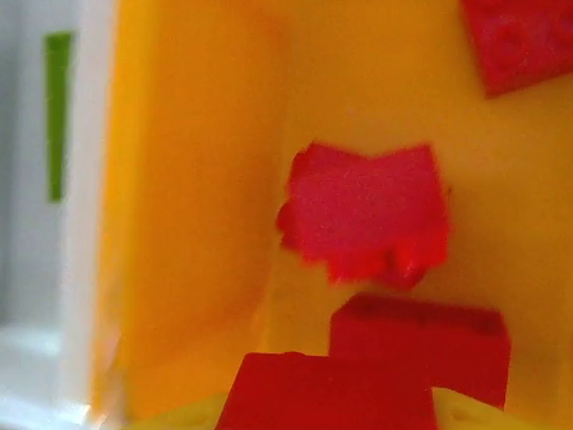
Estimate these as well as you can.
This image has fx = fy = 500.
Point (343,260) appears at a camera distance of 10.7 centimeters.
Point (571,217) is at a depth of 14.5 centimeters.
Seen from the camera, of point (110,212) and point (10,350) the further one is point (10,350).
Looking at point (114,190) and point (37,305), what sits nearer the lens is point (114,190).
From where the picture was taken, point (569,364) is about 14.5 centimeters away.
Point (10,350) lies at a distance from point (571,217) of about 20.8 centimeters.
